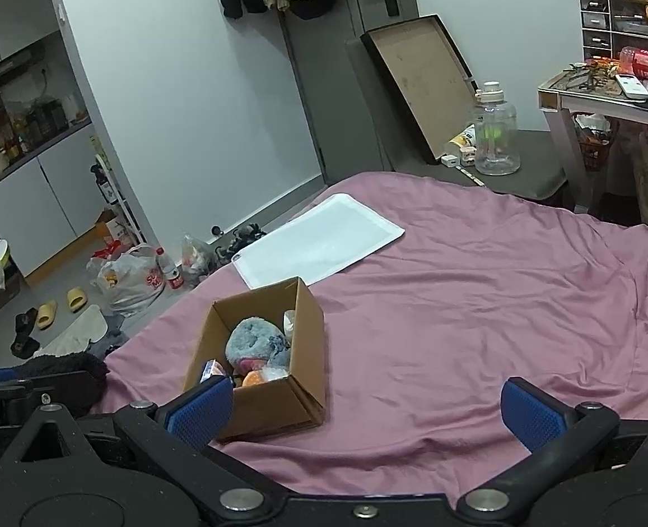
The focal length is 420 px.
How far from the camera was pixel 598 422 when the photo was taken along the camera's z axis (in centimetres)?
7.1

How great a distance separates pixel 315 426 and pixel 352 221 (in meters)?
0.469

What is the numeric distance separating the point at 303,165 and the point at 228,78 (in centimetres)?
58.6

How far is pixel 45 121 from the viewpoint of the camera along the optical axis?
88.21 inches

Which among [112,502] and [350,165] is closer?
[112,502]

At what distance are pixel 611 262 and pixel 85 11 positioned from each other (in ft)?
5.752

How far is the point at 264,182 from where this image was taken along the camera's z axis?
1921mm

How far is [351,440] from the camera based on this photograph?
446 mm

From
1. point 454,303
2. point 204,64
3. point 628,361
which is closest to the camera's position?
point 628,361

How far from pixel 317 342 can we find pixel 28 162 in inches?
98.50

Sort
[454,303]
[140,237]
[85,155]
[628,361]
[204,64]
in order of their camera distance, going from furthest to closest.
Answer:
[85,155] → [140,237] → [204,64] → [454,303] → [628,361]

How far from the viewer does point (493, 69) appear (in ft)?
3.632

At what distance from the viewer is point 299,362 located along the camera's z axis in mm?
459

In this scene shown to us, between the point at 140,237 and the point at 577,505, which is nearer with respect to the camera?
the point at 577,505

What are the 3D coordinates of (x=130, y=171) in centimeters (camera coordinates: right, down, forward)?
(-76.5, -36.3, 149.7)

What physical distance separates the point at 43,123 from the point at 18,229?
2.358 feet

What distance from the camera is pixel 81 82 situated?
1.320 metres

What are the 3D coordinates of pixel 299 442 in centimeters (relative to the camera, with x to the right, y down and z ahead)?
(-3.2, 21.1, 46.3)

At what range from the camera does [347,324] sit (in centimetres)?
61.4

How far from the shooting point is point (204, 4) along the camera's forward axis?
1.441 m

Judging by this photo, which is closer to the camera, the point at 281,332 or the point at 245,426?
the point at 245,426

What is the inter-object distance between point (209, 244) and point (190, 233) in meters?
0.116

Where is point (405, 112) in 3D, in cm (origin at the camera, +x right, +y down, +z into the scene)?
(20.9, -40.0, 104.1)
